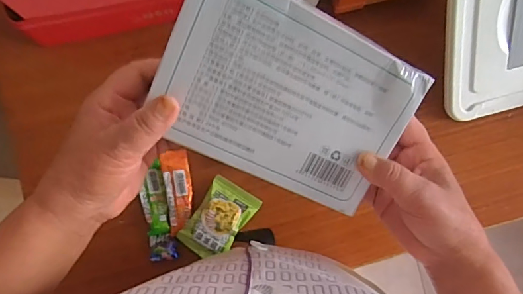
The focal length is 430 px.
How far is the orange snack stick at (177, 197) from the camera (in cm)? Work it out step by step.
Endpoints: (167, 150), (180, 230)
Physical size ~ 10.0 cm
Apparent size = sqrt((180 - 167)**2 + (230 - 150)**2) = 81 px
Depth = focal length * physical size / apparent size = 430 * 10.0 / 81 = 53.1 cm
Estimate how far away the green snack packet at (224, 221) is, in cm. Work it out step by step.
Endpoints: (240, 187), (196, 255)
Physical size ~ 9.8 cm
Apparent size = sqrt((240 - 196)**2 + (255 - 187)**2) = 81 px
Depth = focal length * physical size / apparent size = 430 * 9.8 / 81 = 52.0 cm
